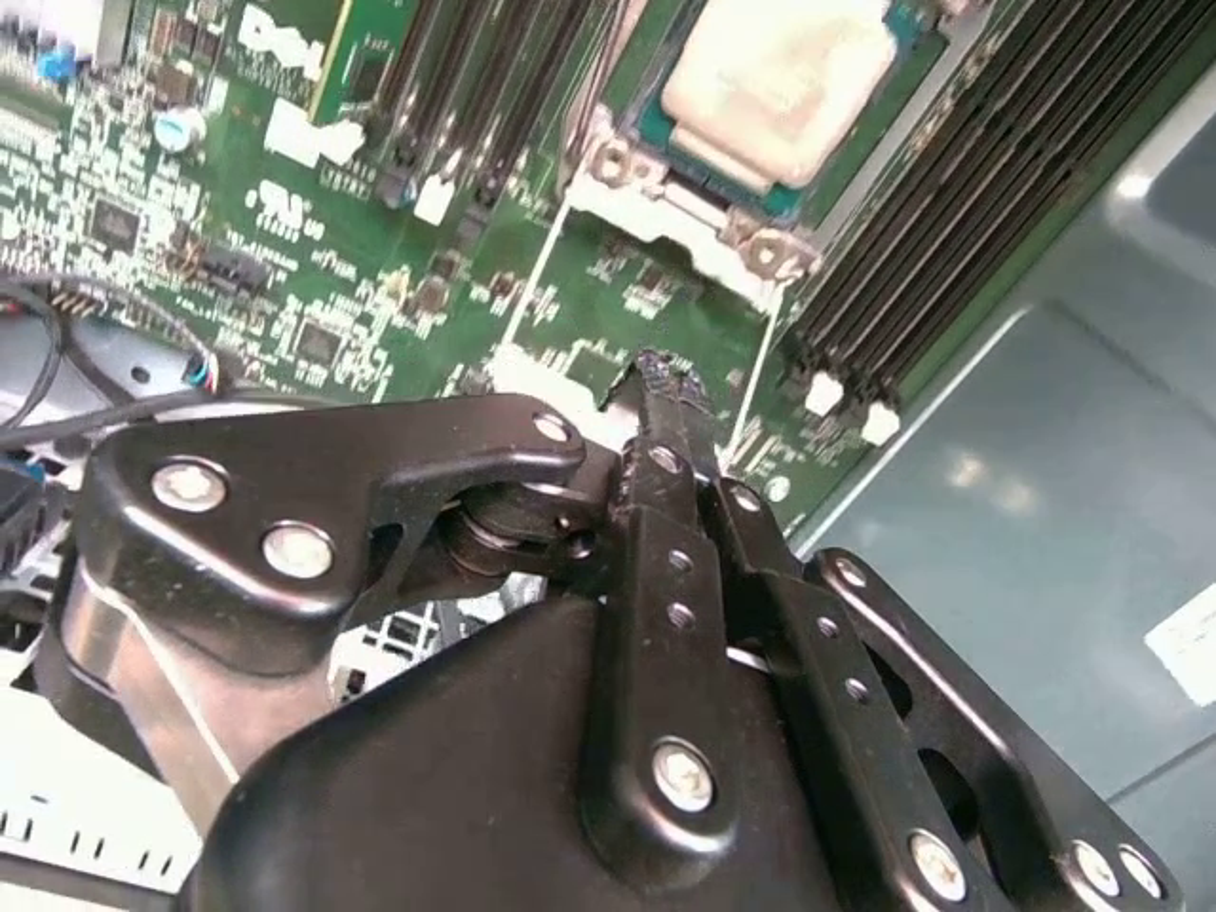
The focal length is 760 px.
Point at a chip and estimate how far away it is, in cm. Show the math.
Position in the image: (111, 227)
Edges: (92, 220), (140, 233)
Span in pixels = √((140 - 92)² + (233 - 220)²) = 50 px
Actual span ≈ 1.2 cm
Distance = focal length · actual span / span in pixels = 760 · 1.2 / 50 = 18.2 cm
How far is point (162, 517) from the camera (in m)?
0.064
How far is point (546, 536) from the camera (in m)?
0.112
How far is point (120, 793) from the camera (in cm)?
20.0
